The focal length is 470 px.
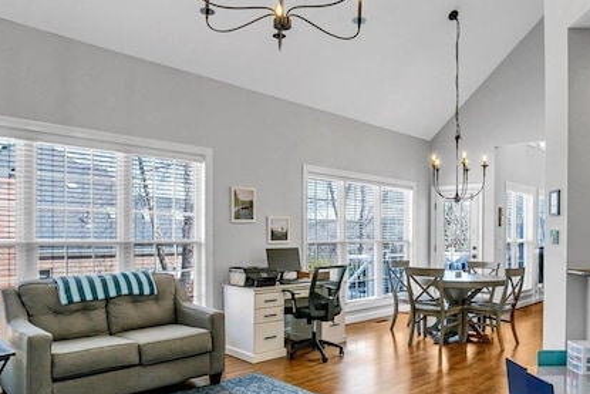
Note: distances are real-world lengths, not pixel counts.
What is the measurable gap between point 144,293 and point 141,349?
0.71 m

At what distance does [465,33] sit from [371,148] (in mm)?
1990

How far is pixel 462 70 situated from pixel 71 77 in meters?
4.83

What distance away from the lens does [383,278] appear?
7.19m

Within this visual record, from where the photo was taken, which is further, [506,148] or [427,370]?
[506,148]

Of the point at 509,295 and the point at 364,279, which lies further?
the point at 364,279

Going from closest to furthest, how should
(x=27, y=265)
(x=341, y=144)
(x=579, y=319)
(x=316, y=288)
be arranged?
(x=579, y=319), (x=27, y=265), (x=316, y=288), (x=341, y=144)

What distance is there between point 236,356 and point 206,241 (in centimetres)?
126

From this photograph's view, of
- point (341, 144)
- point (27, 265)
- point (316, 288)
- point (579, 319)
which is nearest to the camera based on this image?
point (579, 319)

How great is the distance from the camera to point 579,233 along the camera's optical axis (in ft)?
9.58

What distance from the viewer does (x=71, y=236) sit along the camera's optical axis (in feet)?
14.2

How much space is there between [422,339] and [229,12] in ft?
13.6

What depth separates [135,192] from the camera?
15.6 ft

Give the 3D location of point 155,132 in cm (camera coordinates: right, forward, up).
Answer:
(-136, 485, 62)

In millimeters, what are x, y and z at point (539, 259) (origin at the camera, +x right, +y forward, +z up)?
(4726, 8704, -1206)

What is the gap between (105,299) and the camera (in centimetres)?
411

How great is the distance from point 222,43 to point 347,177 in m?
2.57

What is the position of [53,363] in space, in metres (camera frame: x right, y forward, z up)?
(-1.63, 3.26, -1.13)

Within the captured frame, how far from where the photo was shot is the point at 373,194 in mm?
7086

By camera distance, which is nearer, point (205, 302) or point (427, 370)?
point (427, 370)

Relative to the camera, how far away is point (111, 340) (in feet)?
12.1

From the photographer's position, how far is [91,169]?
4492mm

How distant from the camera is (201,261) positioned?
5098mm
